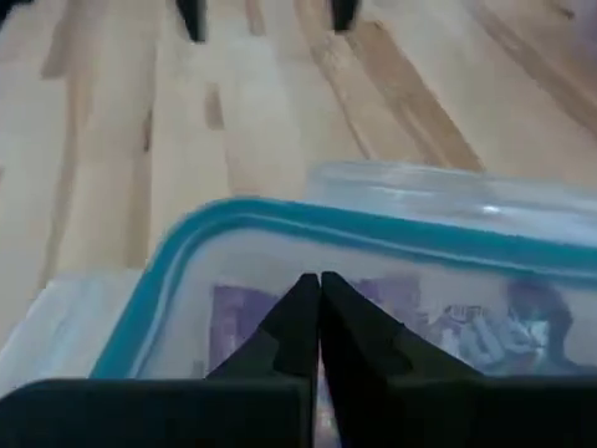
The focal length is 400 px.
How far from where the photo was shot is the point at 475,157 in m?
0.214

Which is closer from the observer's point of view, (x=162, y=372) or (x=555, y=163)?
(x=162, y=372)

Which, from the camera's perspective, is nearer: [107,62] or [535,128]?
[535,128]

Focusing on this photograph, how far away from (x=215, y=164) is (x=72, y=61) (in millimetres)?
171

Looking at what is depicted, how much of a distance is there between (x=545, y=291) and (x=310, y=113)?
15.0 centimetres

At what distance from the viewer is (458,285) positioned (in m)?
0.165

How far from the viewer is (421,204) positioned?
0.200 m

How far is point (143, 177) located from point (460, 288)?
164 mm

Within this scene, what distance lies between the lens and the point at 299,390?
3.4 centimetres

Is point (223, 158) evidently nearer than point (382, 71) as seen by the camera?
Yes

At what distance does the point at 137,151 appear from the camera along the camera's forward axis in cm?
22.5

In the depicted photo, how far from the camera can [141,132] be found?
9.26 inches

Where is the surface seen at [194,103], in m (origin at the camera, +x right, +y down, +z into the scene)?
(-0.065, -0.075, 0.249)

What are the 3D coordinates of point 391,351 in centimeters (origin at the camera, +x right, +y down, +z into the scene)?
(1.5, 2.0, 6.5)

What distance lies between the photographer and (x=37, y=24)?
339mm

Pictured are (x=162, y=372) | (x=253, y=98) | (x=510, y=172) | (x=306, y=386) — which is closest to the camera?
(x=306, y=386)

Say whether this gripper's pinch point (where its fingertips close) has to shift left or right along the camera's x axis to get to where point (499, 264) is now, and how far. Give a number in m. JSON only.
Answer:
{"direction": "right", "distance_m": 0.078}

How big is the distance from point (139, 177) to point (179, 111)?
0.057m

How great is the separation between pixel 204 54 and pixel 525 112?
0.210 meters

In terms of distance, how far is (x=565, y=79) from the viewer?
0.823 ft

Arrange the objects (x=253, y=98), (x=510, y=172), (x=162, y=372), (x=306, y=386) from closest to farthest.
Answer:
(x=306, y=386) < (x=162, y=372) < (x=510, y=172) < (x=253, y=98)

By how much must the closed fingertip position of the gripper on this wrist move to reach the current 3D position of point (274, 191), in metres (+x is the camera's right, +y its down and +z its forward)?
(-0.018, -0.036, 0.093)

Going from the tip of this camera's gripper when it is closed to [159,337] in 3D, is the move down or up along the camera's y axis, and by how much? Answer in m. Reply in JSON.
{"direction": "down", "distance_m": 0.024}

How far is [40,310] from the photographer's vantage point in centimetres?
16.8

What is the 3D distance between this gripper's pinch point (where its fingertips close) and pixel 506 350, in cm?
8.5

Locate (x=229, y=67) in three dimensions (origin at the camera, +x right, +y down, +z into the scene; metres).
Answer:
(-0.047, -0.106, 0.271)
